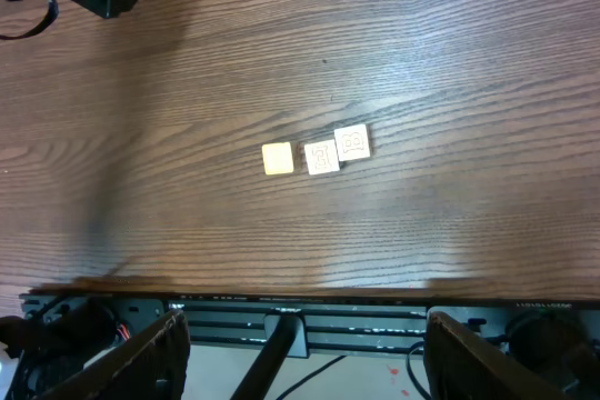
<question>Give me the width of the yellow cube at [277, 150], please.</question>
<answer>3.1 centimeters</answer>
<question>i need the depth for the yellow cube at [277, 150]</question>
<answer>35.4 centimeters</answer>
